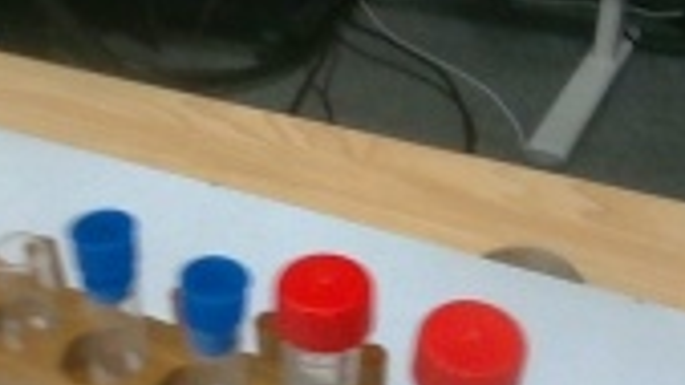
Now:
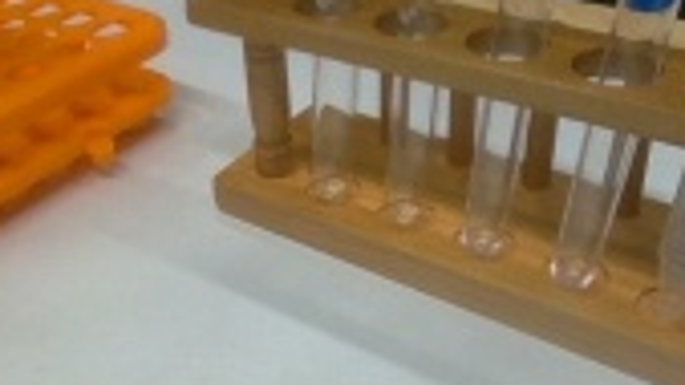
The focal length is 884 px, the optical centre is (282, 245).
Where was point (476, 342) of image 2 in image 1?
out of view
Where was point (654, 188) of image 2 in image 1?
out of view
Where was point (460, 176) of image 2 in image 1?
out of view
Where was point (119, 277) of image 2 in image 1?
out of view
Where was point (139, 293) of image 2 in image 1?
out of view
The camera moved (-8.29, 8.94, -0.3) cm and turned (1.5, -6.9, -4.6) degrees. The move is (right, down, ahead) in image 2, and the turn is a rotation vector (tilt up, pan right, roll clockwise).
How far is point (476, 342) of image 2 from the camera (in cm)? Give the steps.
In image 1: out of view, so can't triangulate
Estimated depth ≈ 27.2 cm
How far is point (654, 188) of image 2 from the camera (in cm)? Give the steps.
In image 1: out of view, so can't triangulate
Estimated depth ≈ 32.2 cm
